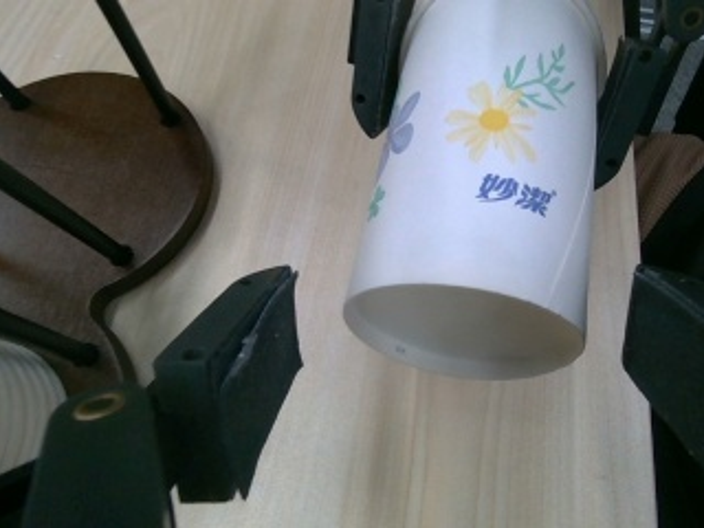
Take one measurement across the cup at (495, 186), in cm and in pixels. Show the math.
Physical size ~ 4.6 cm
Edges: (380, 178), (590, 194)
Size in the image = sqrt((590 - 380)**2 + (194 - 178)**2) = 211 px
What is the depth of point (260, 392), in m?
0.080
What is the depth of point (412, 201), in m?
0.099
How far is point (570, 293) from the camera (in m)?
0.093
